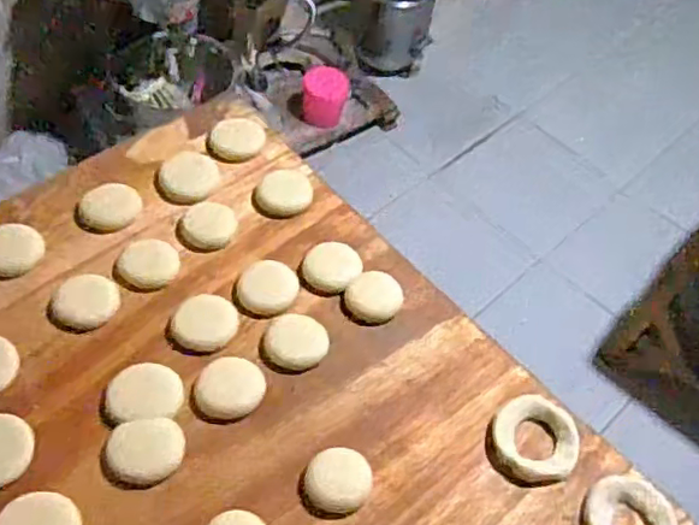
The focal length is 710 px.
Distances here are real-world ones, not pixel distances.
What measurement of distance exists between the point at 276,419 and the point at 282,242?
0.188 metres

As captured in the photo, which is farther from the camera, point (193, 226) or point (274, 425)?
point (193, 226)

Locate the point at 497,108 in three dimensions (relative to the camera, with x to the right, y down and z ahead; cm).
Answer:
(47.1, -48.5, 228.8)

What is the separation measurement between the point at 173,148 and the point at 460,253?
1402mm

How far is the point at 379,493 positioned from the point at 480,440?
0.308 ft

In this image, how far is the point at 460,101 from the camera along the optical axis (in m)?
2.348

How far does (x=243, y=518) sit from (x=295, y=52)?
1.675 m

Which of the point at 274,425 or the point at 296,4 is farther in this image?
the point at 296,4

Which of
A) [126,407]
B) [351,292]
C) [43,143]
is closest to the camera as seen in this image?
[126,407]

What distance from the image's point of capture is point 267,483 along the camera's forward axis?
0.538m

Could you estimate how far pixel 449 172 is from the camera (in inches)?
82.61

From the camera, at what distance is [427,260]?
2064 millimetres

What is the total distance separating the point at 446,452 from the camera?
21.83 inches

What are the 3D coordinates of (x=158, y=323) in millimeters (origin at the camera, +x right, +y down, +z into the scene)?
(-166, 53, 613)

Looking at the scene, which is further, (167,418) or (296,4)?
(296,4)

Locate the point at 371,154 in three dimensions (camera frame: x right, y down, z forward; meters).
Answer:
(0.067, -0.328, 2.199)

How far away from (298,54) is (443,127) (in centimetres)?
53.6

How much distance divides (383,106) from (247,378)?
173.1cm

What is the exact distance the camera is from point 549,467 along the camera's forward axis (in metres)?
0.542

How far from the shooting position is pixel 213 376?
573 mm

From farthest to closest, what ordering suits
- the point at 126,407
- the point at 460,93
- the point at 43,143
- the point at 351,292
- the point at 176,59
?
the point at 460,93 > the point at 43,143 > the point at 176,59 > the point at 351,292 > the point at 126,407

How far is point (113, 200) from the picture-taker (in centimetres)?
66.9

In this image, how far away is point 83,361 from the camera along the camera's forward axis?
1.895ft
